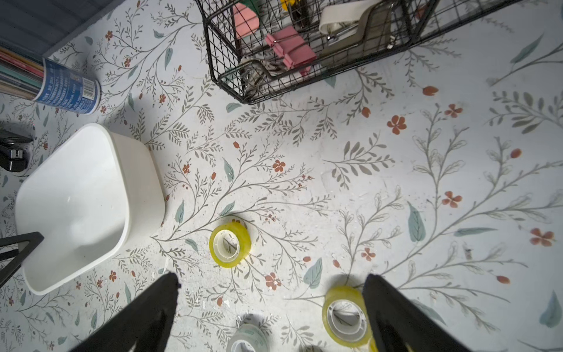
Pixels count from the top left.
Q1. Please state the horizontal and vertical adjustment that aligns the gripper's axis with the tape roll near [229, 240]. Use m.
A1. left 0.06, down 0.10

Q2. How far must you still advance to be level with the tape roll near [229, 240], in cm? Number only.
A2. 13

